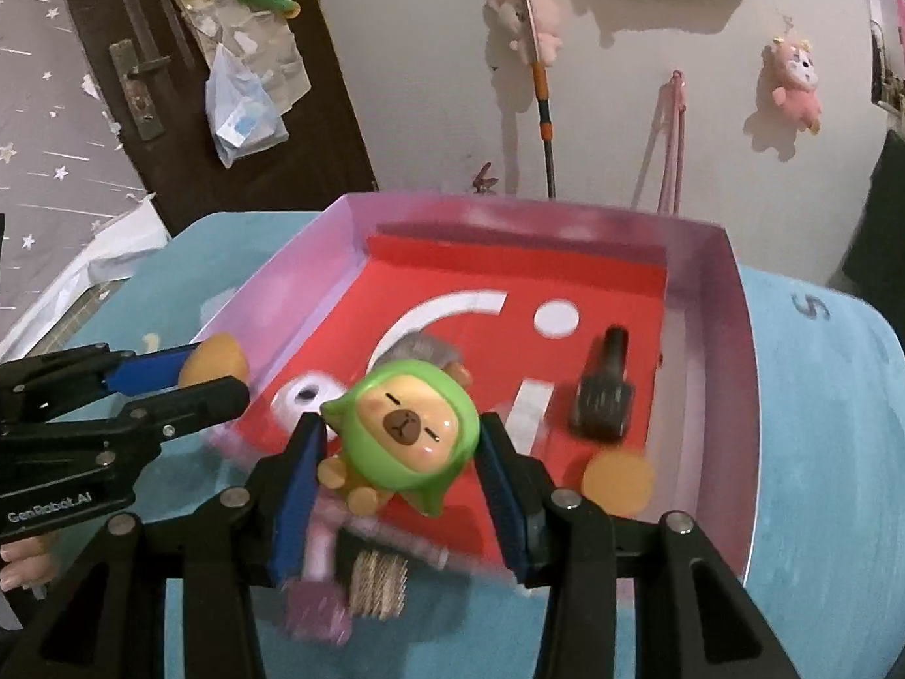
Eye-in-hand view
<question>To pick up the green-hooded bear figurine located at (x=405, y=426), how wide is it across?
A. 76 millimetres B. 289 millimetres C. 148 millimetres D. 39 millimetres</question>
<answer>D.</answer>
